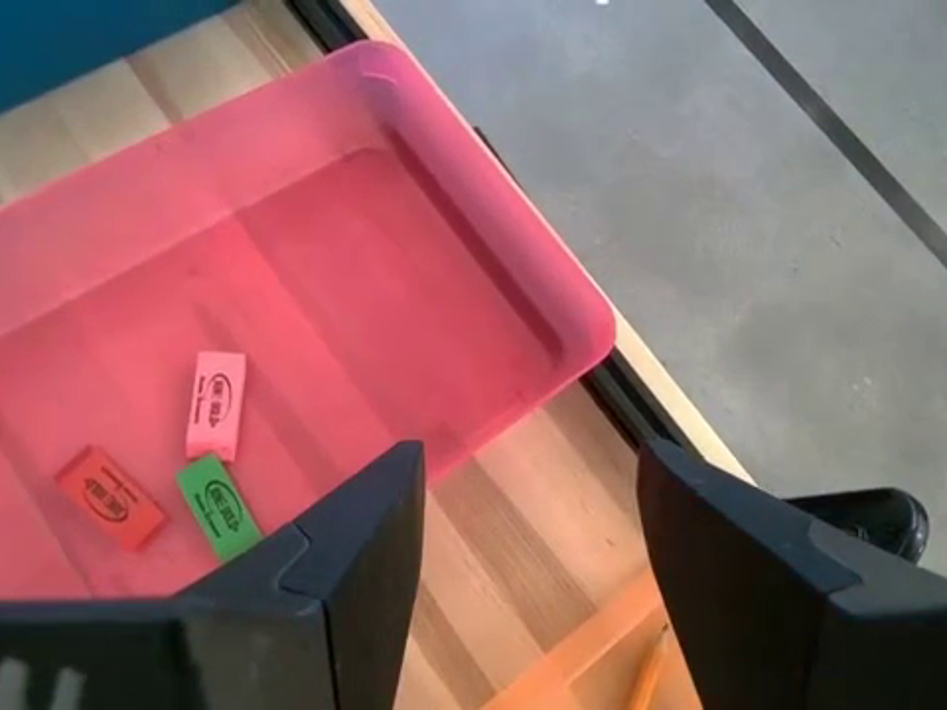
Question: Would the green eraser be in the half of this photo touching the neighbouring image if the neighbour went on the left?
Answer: yes

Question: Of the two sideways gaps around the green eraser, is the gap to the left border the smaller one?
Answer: yes

